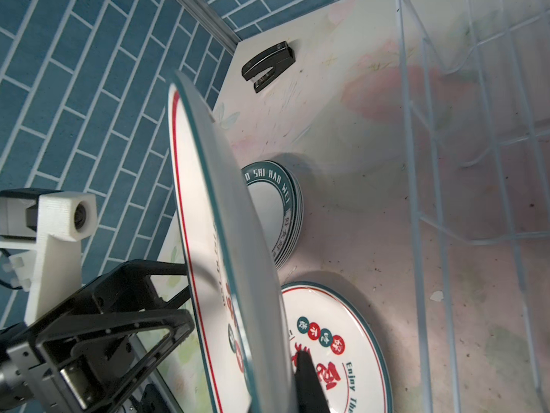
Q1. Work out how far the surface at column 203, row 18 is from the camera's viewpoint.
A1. 66.4 cm.

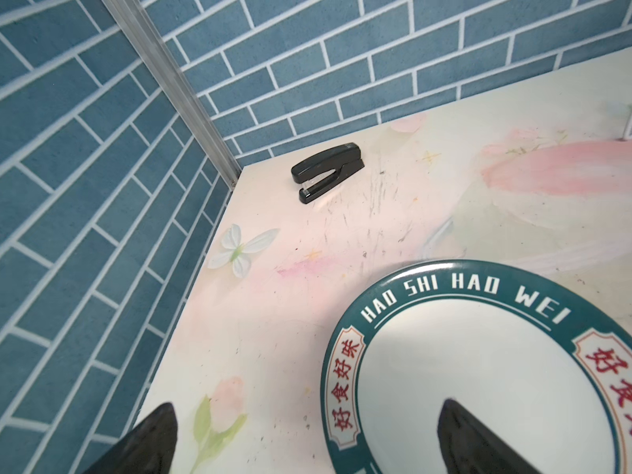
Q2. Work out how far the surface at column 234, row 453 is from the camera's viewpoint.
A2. 21.5 cm.

